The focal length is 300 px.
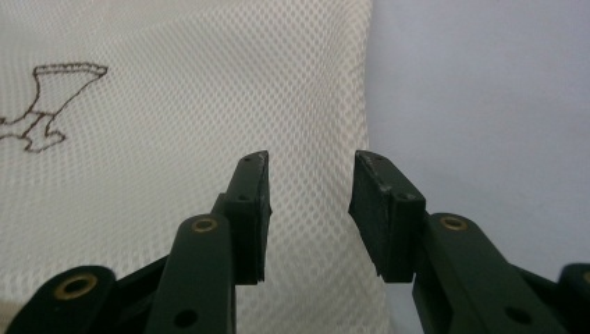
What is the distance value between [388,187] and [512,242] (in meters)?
0.091

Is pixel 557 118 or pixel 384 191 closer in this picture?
pixel 384 191

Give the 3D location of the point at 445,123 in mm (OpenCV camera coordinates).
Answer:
(81, -23, 160)

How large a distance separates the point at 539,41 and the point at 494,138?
0.078 m

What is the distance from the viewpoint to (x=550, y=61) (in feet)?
0.555

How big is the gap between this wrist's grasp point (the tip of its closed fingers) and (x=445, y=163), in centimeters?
7.7

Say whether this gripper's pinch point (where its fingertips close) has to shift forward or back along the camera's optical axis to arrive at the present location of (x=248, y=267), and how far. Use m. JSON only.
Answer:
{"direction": "back", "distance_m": 0.037}

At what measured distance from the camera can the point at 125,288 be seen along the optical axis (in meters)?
0.061

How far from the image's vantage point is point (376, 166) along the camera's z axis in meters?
0.089

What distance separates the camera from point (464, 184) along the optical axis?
14.4 cm

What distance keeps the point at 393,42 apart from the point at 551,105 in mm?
93

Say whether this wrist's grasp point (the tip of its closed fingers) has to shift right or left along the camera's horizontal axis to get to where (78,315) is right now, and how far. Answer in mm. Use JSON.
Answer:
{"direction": "left", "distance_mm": 45}

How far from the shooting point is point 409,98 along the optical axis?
172 millimetres

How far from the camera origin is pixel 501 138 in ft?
0.496

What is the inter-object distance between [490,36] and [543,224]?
0.386ft

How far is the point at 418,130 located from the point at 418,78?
36mm

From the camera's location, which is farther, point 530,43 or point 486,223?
point 530,43

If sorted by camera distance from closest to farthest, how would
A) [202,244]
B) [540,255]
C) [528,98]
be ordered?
[202,244], [540,255], [528,98]

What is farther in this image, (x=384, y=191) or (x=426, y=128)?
(x=426, y=128)

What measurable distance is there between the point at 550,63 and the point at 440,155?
0.293ft

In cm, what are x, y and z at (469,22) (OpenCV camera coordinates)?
(11.2, -9.2, 19.2)

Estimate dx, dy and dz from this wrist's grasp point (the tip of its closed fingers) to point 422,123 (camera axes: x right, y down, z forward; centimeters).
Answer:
(6.0, -3.0, 5.0)

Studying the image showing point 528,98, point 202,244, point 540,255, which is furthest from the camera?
point 528,98

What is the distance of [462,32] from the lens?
0.188 m

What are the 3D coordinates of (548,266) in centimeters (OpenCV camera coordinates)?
(10.6, 4.2, 12.5)

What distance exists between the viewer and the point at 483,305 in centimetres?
4.9

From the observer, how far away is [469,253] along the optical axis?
61 millimetres
